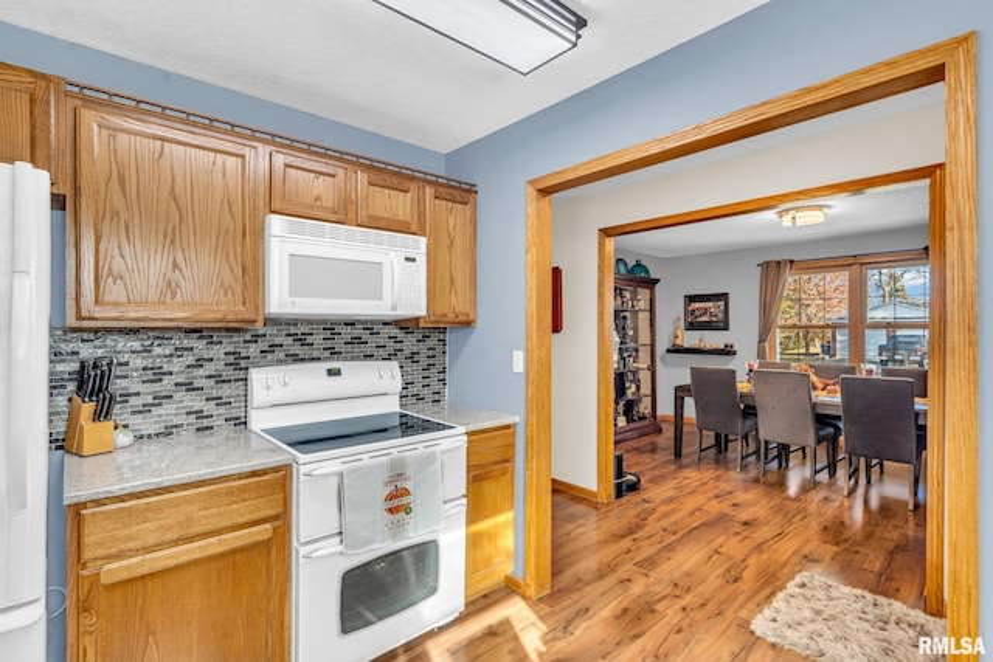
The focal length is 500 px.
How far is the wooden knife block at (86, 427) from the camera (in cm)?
181.4
